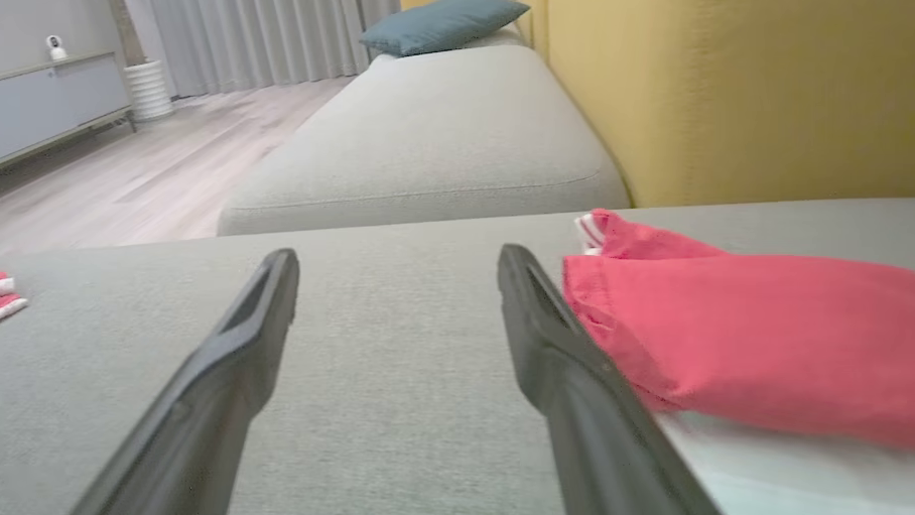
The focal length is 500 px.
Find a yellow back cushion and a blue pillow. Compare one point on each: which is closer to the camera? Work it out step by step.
Yellow back cushion: pixel (787, 8), depth ≈ 42.0 cm
Blue pillow: pixel (433, 28), depth ≈ 161.7 cm
Depths: 42.0 < 161.7
Closer: yellow back cushion
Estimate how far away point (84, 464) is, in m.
0.247
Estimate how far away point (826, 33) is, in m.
0.420
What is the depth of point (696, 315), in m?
0.211
